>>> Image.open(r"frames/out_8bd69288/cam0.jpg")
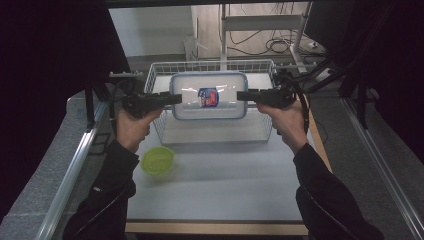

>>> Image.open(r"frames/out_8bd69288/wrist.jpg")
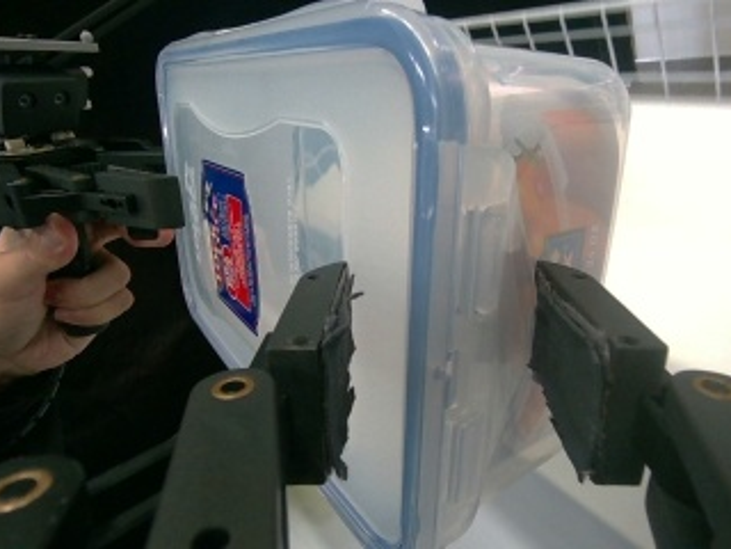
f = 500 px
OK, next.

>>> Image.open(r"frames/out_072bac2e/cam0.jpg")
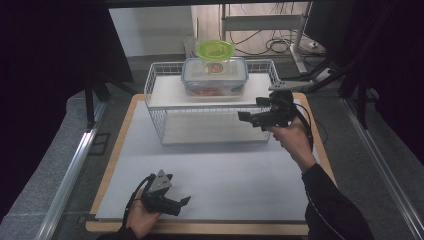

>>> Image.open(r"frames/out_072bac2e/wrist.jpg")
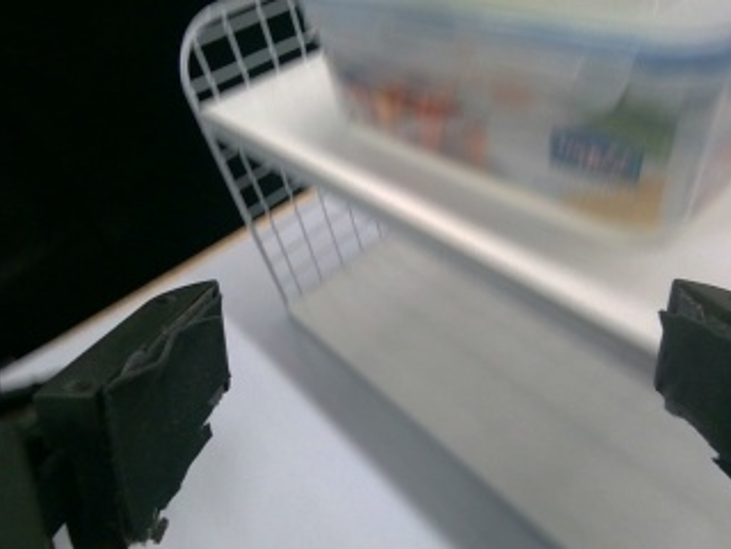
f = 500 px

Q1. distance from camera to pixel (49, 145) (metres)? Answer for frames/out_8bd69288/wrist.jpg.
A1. The depth is 0.28 m.

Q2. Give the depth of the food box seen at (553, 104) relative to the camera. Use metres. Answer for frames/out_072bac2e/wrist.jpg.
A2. 0.15 m.

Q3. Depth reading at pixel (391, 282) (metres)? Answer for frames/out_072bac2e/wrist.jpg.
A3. Its depth is about 0.45 m.

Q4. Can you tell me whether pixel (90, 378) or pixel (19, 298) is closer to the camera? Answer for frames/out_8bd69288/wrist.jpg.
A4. Pixel (19, 298) is in front.

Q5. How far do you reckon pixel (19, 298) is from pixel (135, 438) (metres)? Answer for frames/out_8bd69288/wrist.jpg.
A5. Close to 1.13 m.

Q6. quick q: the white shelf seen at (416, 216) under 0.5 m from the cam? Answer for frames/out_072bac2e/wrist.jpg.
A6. Yes.

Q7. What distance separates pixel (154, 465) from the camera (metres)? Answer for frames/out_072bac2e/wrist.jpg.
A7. Its depth is about 0.07 m.

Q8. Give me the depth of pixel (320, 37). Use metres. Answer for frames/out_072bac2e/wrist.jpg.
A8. Depth: 0.23 m.

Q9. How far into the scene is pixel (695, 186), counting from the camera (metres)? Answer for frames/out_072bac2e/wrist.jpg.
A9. About 0.15 m from the camera.

